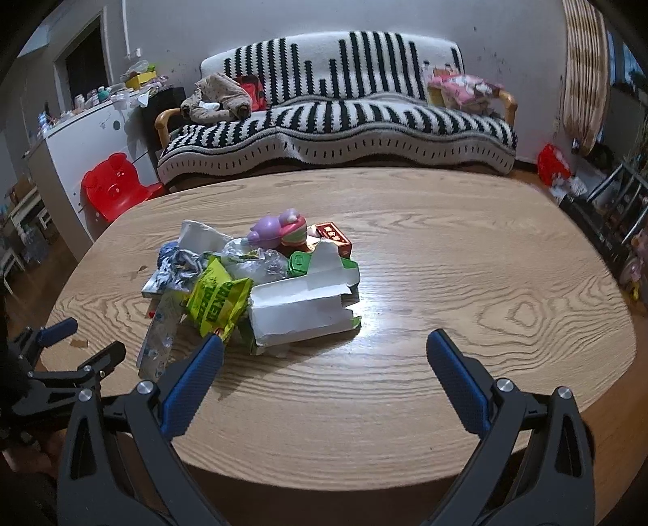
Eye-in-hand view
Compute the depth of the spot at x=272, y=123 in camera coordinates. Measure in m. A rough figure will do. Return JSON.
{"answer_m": 0.85}

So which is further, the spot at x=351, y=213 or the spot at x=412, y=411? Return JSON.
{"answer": "spot at x=351, y=213"}

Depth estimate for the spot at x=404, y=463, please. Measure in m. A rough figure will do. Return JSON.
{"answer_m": 0.15}

